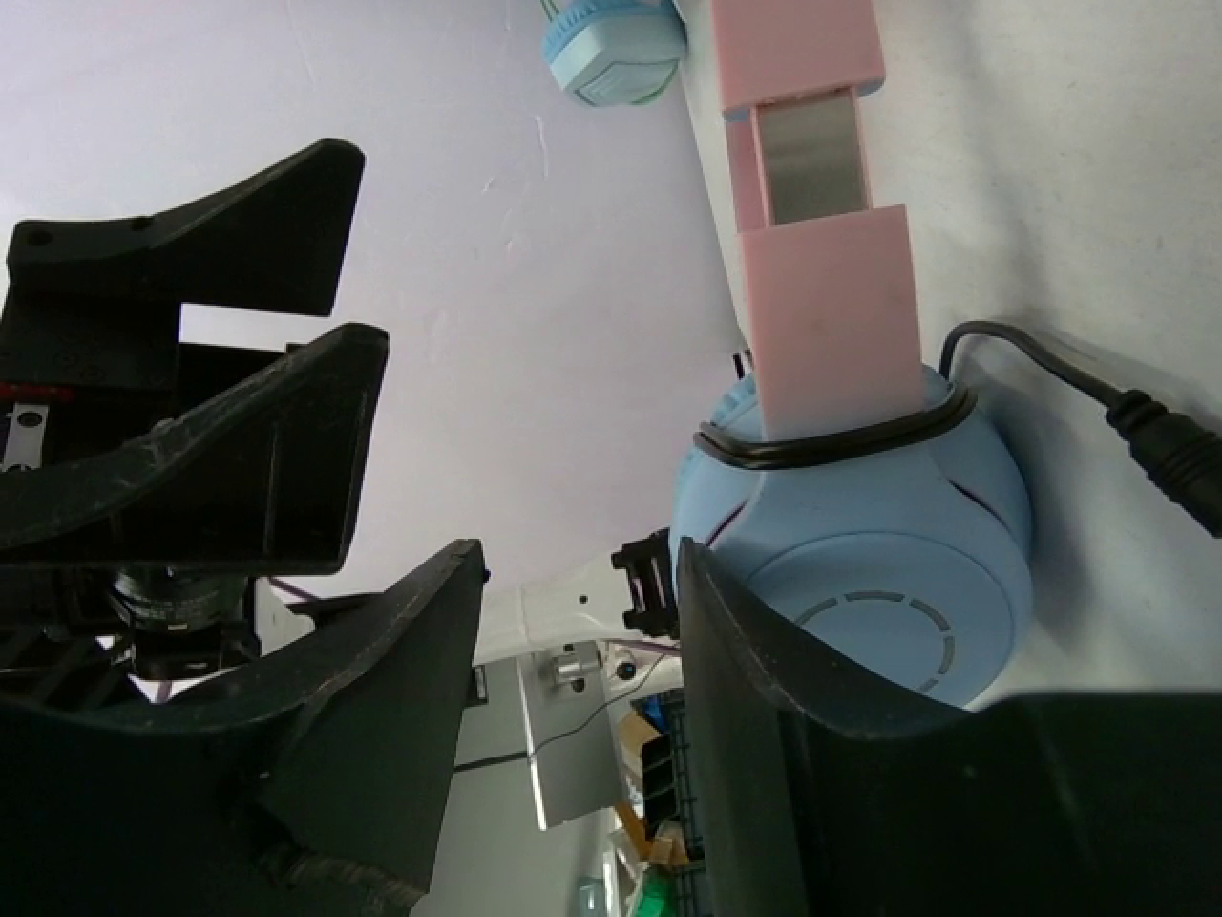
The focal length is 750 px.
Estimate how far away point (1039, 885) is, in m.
0.034
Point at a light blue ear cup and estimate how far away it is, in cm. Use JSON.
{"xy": [892, 553], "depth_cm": 13.8}
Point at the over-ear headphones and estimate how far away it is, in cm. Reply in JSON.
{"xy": [613, 52], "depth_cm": 50.8}
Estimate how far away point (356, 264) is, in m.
0.777
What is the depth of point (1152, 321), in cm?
10.1
